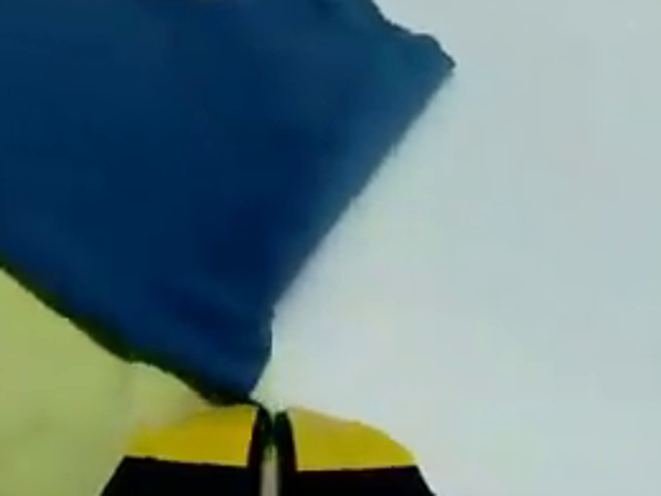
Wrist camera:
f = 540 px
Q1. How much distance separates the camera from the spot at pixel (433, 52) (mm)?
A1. 197 millimeters

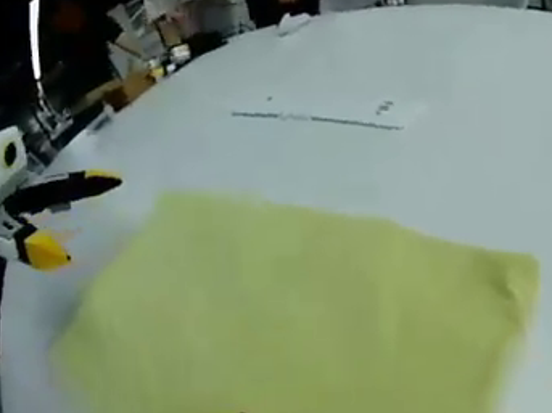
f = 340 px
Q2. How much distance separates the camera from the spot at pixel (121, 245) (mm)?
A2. 378 millimeters

